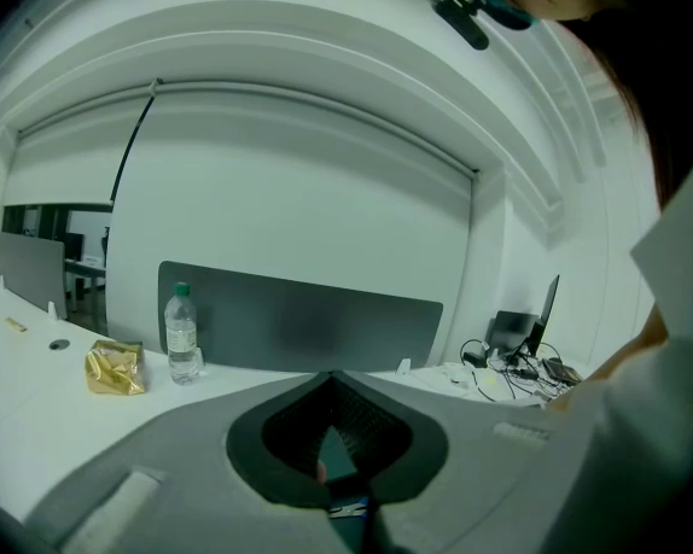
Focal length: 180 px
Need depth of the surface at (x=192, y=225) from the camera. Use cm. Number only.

53.2

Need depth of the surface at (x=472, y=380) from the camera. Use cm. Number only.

52.6

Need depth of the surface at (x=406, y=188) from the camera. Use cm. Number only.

79.9

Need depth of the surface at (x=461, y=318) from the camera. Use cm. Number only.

93.1

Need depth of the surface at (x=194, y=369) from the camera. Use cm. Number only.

30.1

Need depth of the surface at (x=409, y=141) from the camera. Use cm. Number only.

78.4

